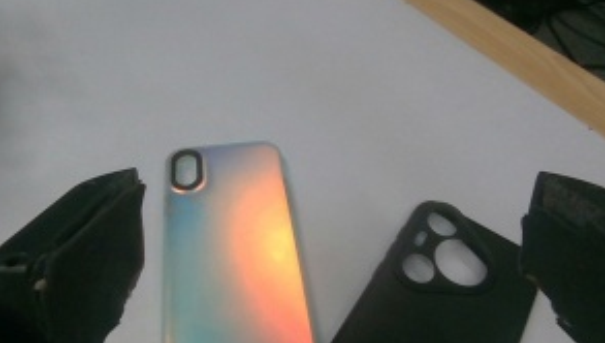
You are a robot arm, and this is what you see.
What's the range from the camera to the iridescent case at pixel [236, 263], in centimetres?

About 24.8 centimetres

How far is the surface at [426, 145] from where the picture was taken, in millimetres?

About 318 millimetres

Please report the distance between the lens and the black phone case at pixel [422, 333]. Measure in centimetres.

About 22.3 centimetres

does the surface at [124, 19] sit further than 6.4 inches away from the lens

Yes

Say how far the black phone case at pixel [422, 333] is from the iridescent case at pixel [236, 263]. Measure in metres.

About 0.103 metres

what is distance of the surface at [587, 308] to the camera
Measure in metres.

About 0.076 metres

